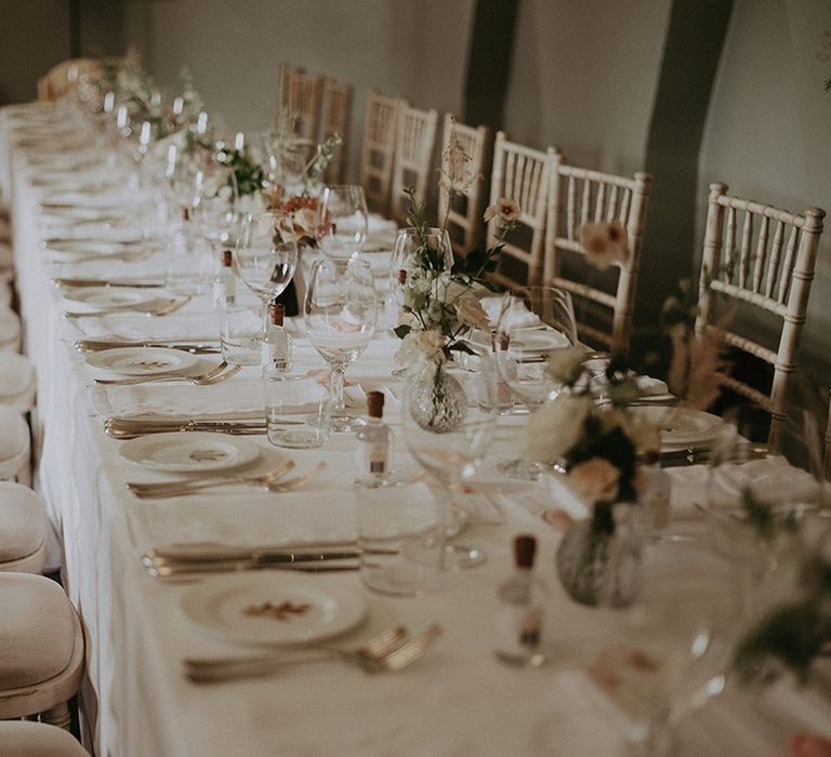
Measure the stemmed glass seen at (x=449, y=446) to the silver fork seen at (x=357, y=658), straight line. I need it in m. Number only.

0.25

How far do you reckon the folded white napkin seen at (x=153, y=327) is from the silver knife seen at (x=246, y=555) in m? Number only.

1.00

The white dinner plate seen at (x=274, y=588) is how far from the camera in m? Number only.

1.64

At what distance from the camera does the silver fork seen at (x=357, y=658) appear in m? Number only.

1.53

So which is further, the folded white napkin seen at (x=153, y=327) or the silver knife seen at (x=246, y=555)?

folded white napkin

Give me the range from the camera to the surface at (x=306, y=606). I need it in m. Number only.

1.61

Give me the range from the camera to the stemmed glass seen at (x=449, y=446). I need it in m. Number only.

1.67

Would the surface at (x=340, y=552) be more than 0.98 metres from the camera in this shot?

yes

